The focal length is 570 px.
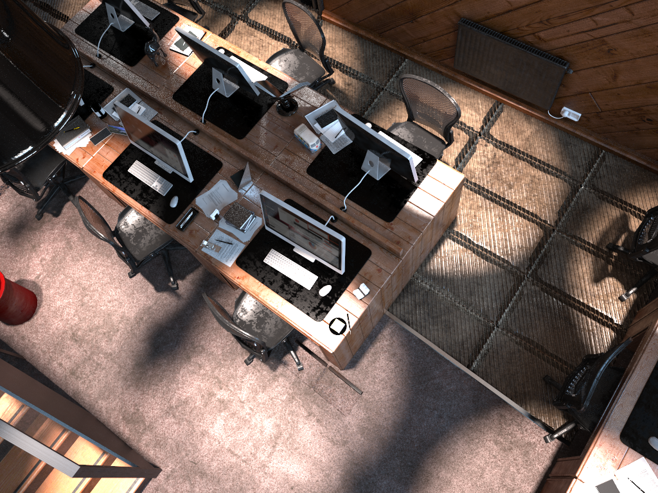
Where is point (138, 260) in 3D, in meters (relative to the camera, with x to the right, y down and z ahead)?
(-1.61, 0.12, 4.83)

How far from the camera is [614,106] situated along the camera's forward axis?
4.80 m

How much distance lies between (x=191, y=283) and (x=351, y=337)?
1724mm

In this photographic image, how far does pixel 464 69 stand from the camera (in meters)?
5.43

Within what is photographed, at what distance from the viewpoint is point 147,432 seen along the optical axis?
4.74 metres

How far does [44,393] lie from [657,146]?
5452mm

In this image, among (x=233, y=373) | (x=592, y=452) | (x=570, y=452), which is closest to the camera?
(x=592, y=452)

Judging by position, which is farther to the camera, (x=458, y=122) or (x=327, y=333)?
(x=458, y=122)

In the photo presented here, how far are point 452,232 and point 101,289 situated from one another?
3.27 metres

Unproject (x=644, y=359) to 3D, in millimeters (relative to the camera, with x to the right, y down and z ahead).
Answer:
(2105, 757, 3805)

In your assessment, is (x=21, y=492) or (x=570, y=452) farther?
(x=570, y=452)

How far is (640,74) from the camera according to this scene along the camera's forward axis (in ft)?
14.4

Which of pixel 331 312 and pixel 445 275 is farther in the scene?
pixel 445 275

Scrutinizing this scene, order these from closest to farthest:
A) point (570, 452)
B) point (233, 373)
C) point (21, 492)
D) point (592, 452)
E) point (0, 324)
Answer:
point (592, 452)
point (21, 492)
point (570, 452)
point (233, 373)
point (0, 324)

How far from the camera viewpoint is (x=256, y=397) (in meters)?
4.75

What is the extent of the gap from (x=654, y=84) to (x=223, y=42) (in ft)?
12.0

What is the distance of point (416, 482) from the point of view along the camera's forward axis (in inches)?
171

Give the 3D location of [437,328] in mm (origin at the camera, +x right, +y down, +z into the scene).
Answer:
(916, 695, 4794)

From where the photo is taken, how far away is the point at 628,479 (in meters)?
3.54

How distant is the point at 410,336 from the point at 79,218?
3412 mm

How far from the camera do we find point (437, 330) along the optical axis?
189 inches

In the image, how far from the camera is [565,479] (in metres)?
3.77

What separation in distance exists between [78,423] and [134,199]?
5.94 ft
